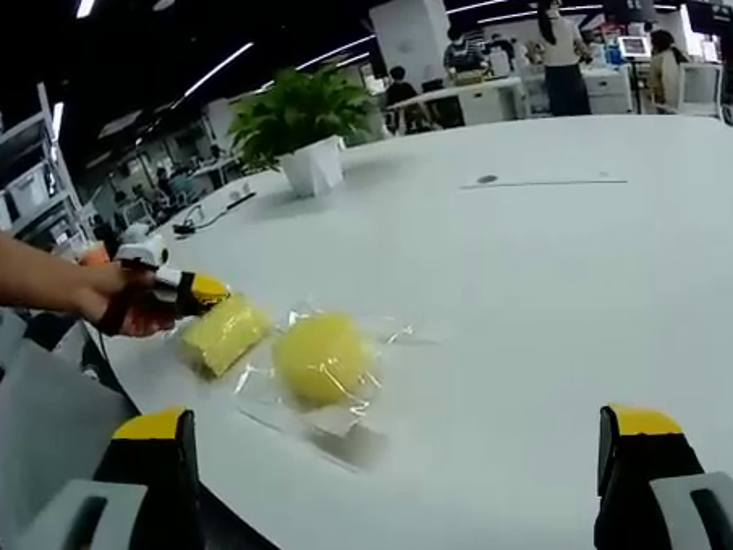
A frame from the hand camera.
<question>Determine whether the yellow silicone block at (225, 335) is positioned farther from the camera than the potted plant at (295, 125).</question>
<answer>No</answer>
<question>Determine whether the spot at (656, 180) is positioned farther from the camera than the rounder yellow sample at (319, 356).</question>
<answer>Yes</answer>
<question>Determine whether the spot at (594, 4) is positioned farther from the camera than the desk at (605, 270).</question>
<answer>Yes</answer>
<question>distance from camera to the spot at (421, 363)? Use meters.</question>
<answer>0.271 m</answer>
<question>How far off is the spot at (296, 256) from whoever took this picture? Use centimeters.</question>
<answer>54.9 cm</answer>
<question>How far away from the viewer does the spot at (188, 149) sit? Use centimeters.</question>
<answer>549.1 cm</answer>
